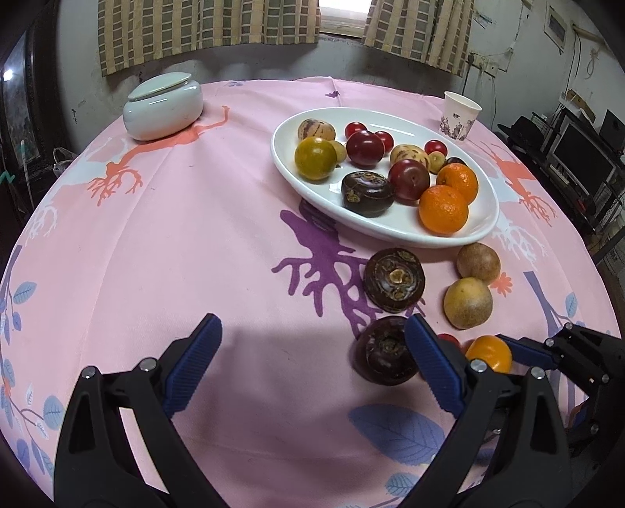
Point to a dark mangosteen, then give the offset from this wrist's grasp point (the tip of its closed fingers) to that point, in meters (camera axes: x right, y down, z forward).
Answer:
(385, 353), offset (0.040, 0.024, -0.011)

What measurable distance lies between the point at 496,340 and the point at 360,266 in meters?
0.11

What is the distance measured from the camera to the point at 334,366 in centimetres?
12.9

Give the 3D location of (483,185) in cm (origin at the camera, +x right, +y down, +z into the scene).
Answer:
(20.3, -7.4, 22.6)

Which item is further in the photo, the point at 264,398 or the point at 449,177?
the point at 449,177

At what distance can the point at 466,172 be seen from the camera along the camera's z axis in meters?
0.19

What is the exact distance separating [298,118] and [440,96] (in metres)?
1.04

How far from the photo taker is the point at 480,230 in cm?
16.8

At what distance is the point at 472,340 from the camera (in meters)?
0.14

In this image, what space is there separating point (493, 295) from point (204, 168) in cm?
31.1

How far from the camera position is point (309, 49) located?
70.6 cm

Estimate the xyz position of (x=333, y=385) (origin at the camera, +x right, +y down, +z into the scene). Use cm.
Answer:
(1.2, 7.9, 12.2)

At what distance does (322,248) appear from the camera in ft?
0.56

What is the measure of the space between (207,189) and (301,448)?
0.22 meters

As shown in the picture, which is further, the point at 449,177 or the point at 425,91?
the point at 425,91

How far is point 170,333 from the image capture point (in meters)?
0.13

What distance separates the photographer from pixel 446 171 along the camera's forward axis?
0.20 meters

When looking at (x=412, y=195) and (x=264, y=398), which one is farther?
(x=412, y=195)
